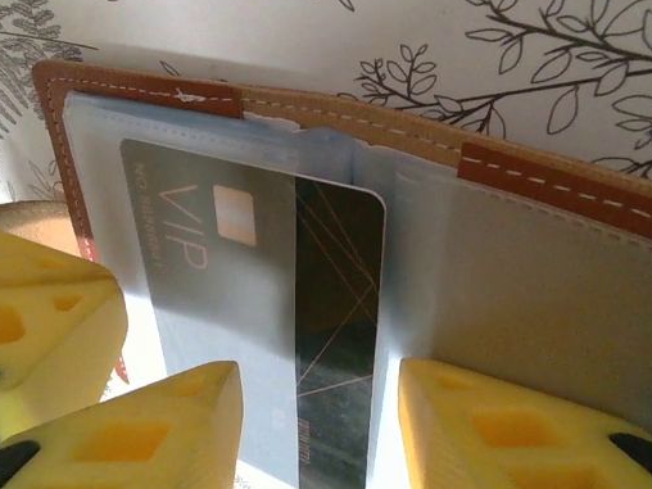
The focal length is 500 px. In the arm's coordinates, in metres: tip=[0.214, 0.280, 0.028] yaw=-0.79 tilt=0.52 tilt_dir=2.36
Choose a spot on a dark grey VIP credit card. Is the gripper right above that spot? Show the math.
Dark grey VIP credit card: pixel (248, 256)
Going straight down, the gripper lands at: (334, 362)
Gap right in the image ~ -0.018 m
Gap up in the image ~ 0.020 m
Image right, in the arm's axes = (cos(yaw), sin(yaw)) = (cos(-0.79), sin(-0.79)) = (0.704, -0.710)
Image up, in the arm's axes = (-sin(yaw), cos(yaw)) = (0.710, 0.704)
Move = gap right * image right + gap up * image up = -0.018 * (0.704, -0.710) + 0.020 * (0.710, 0.704) = (0.002, 0.027) m
Goal = tip + move = (0.214, 0.280) + (0.002, 0.027) = (0.216, 0.307) m
Length of the move = sqrt(0.002**2 + 0.027**2) = 0.027 m
Lined up (within 0.02 m)? 0.027 >= 0.02, so no
